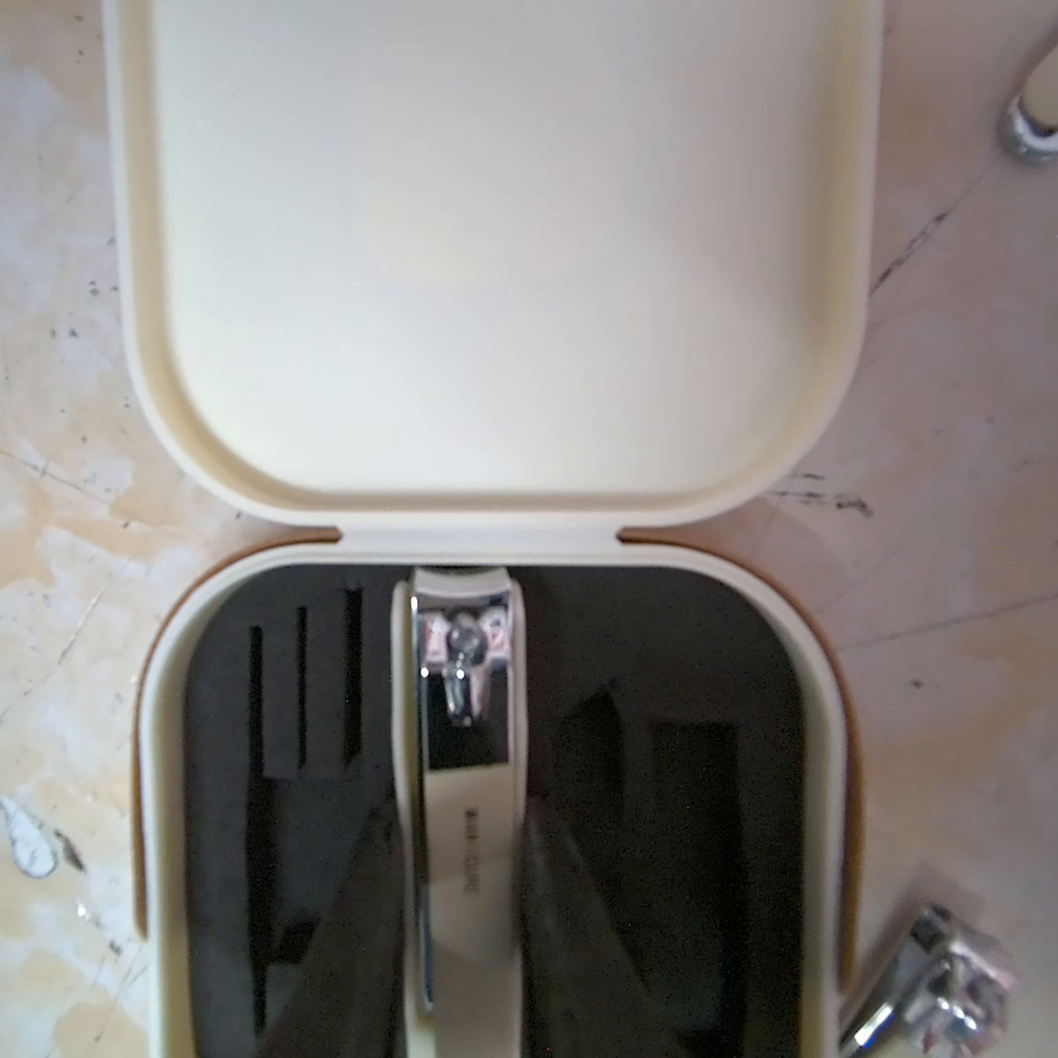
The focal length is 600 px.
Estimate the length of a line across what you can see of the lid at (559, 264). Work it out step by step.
True size ~ 12.6 cm
Edges: (122, 264), (866, 264)
Apparent size = 866 - 122 = 744 px
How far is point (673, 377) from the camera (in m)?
0.097
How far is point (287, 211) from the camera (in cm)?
9.5
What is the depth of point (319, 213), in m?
0.094
